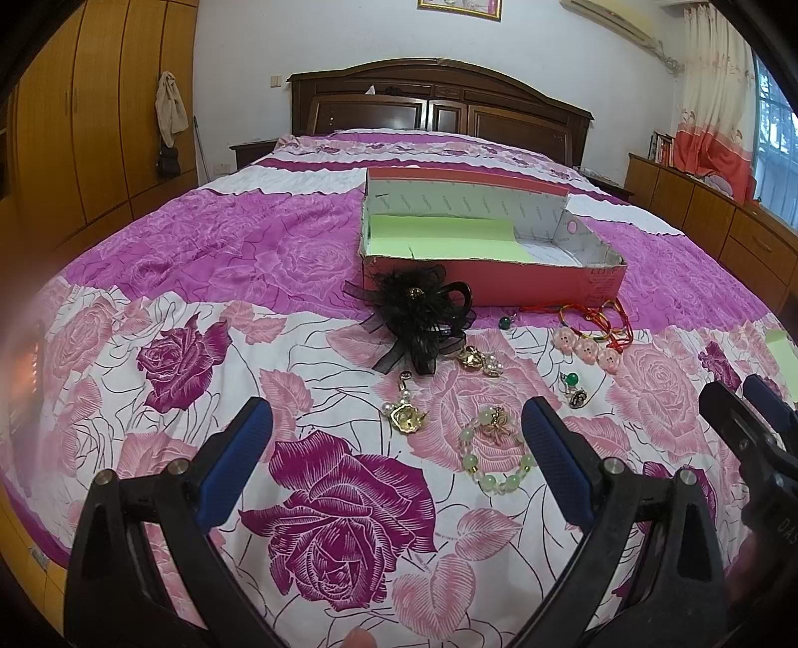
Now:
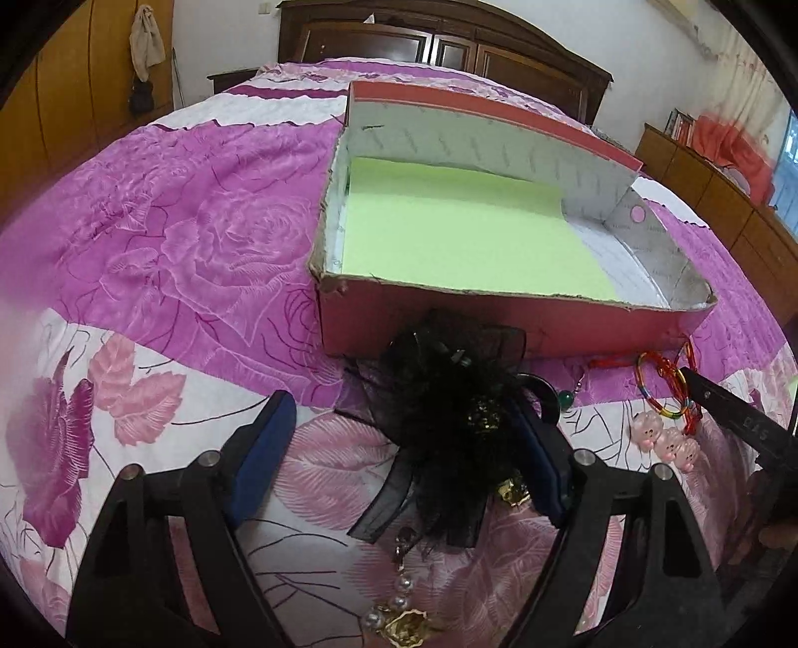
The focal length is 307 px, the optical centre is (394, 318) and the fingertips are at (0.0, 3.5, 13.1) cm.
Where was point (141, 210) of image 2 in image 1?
[237, 243]
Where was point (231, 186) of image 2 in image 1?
[295, 233]
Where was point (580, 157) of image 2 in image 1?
[519, 197]
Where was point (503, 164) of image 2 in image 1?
[466, 210]
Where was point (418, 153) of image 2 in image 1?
[410, 209]
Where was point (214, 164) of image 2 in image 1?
[282, 219]
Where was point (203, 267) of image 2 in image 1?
[290, 272]
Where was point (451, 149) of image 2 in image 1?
[431, 204]
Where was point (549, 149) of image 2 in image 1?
[495, 195]
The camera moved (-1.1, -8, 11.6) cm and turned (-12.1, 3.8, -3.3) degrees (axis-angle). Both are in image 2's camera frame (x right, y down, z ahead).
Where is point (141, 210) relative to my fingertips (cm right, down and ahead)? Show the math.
Same point in image 1: (237, 243)
Lens distortion: too large to triangulate
Depth ≈ 15.7 cm
Right of the camera ≈ -18.5 cm
Down from the camera ≈ -7.9 cm
Offset = (right, down, depth) - fingertips = (-18.5, -7.9, 15.7) - (0.0, 3.5, 13.1) = (-18.5, -11.4, 2.6) cm
Would the fingertips close on that exact spot? no
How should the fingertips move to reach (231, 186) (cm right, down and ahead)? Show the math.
Same point in image 1: (295, 233)
Lens distortion: too large to triangulate
Depth ≈ 19.3 cm
Right of the camera ≈ -12.3 cm
Down from the camera ≈ -9.9 cm
Offset = (right, down, depth) - fingertips = (-12.3, -9.9, 19.3) - (0.0, 3.5, 13.1) = (-12.3, -13.4, 6.2) cm
Would the fingertips close on that exact spot? no
